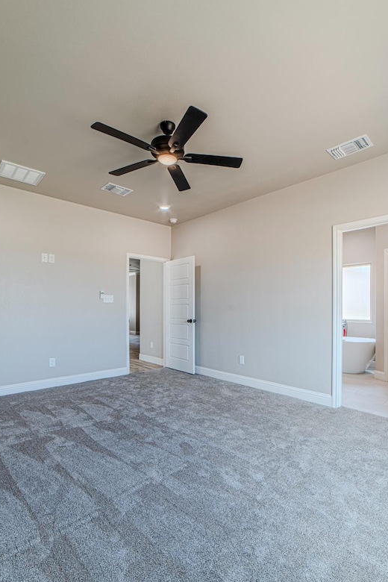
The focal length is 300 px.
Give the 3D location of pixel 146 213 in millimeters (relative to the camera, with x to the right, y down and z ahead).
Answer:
(-828, -1344, 5402)

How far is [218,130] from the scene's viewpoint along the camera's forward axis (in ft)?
9.44

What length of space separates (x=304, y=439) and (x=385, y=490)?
82cm

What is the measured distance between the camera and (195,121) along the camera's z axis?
7.19 ft

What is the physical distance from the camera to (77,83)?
7.72 feet

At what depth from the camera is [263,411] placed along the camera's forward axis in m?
3.43

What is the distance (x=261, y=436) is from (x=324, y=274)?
213 centimetres

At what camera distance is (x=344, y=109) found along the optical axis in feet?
8.45

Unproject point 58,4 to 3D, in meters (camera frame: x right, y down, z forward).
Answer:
(-0.75, -1.59, 1.79)

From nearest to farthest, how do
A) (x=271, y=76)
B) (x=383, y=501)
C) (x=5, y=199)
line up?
(x=383, y=501) < (x=271, y=76) < (x=5, y=199)

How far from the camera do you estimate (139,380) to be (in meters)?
4.92

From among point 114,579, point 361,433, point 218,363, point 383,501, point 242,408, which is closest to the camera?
point 114,579

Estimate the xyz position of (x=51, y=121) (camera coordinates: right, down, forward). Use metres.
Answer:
(-1.27, -1.50, 2.82)

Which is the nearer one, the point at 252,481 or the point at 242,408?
the point at 252,481

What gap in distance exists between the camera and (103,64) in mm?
2173

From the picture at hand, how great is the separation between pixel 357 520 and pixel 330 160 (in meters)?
3.38

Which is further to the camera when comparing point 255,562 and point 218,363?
point 218,363

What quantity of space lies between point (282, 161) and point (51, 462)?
3728 millimetres

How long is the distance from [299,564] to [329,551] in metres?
0.20

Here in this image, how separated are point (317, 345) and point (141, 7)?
3.57 m

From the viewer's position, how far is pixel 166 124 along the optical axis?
2.71 m

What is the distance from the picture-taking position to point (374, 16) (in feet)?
5.93

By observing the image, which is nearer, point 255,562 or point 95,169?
point 255,562
